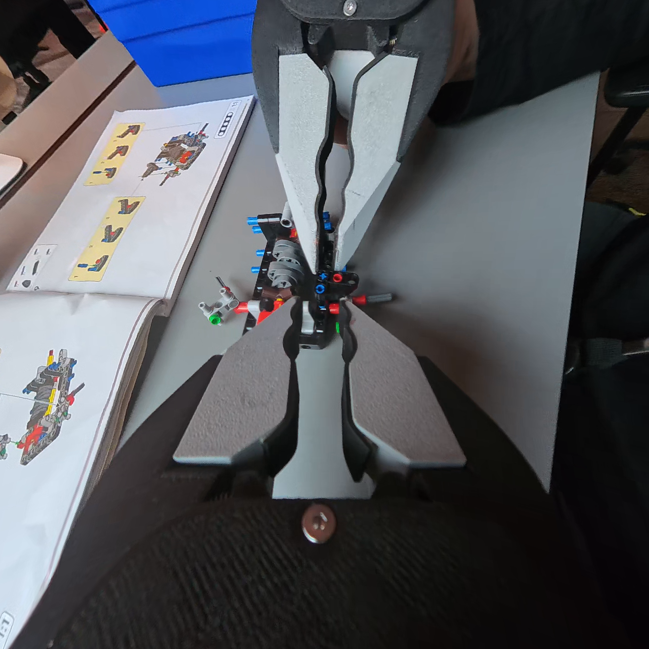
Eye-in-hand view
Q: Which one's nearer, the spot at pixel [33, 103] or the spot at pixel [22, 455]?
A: spot at pixel [22, 455]
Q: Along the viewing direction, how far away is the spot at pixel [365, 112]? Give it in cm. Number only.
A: 13.2
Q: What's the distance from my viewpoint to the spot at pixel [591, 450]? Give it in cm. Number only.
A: 18.0
